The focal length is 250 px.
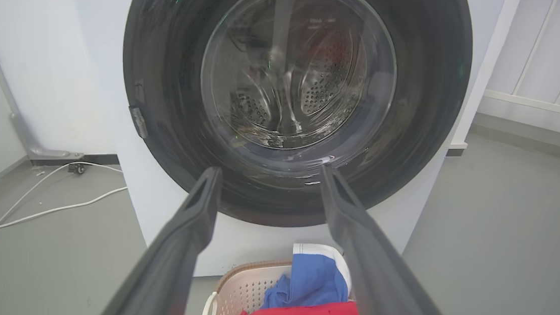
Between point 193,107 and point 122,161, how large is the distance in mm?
167

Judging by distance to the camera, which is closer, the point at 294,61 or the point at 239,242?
the point at 294,61

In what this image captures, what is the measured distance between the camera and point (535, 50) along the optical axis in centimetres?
135.0

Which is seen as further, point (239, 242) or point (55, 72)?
point (55, 72)

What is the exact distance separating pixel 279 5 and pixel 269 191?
0.968 ft

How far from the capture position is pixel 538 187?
1.005 m

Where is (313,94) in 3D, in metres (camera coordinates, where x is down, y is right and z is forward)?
(-0.113, 0.059, 0.450)

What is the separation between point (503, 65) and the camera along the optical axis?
4.829 ft

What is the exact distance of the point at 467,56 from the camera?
1.094ft

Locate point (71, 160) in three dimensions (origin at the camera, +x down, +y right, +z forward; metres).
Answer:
(0.012, -0.876, 1.023)

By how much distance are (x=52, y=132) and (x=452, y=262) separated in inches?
59.46

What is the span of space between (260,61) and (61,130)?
3.411 ft

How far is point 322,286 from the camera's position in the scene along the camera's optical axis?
0.483 m

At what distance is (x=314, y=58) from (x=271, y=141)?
16.8 centimetres

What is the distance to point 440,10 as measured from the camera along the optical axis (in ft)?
1.012

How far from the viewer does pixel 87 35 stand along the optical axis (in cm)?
32.7

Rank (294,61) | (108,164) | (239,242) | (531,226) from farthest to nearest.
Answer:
1. (108,164)
2. (531,226)
3. (239,242)
4. (294,61)

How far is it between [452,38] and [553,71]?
1710 millimetres

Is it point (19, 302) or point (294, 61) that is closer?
point (294, 61)

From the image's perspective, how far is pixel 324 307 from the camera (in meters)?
0.437

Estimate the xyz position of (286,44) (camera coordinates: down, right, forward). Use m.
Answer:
(-0.180, 0.009, 0.392)

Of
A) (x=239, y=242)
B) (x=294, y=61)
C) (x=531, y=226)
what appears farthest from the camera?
(x=531, y=226)

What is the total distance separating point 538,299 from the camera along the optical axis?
595 millimetres
